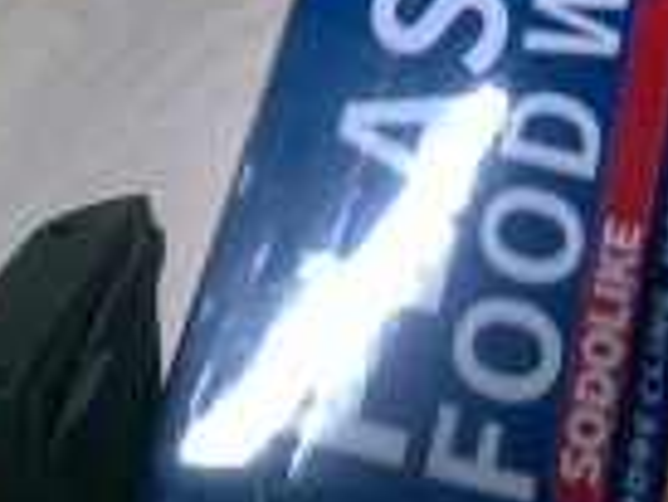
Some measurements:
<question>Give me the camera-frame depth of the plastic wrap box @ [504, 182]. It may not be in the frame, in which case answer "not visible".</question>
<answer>8.7 cm</answer>
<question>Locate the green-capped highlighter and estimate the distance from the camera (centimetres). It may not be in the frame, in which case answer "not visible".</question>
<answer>not visible</answer>
